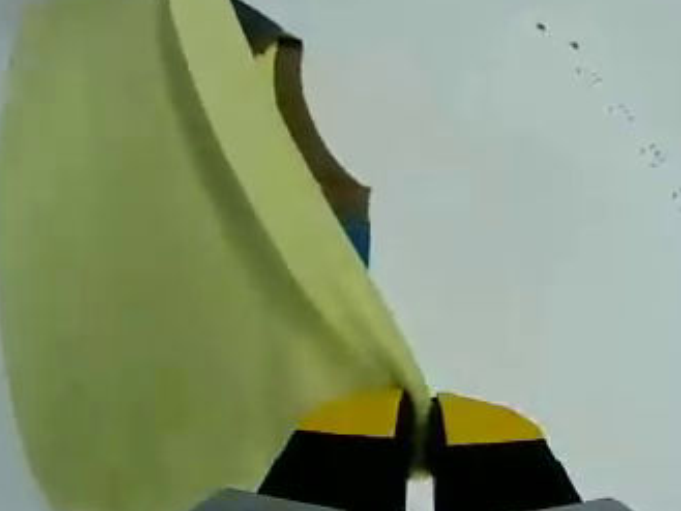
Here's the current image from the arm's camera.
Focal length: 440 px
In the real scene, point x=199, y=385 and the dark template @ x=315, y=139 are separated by 6 inches, point to point.
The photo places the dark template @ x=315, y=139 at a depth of 9 inches.
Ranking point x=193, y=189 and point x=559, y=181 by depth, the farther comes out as point x=559, y=181.
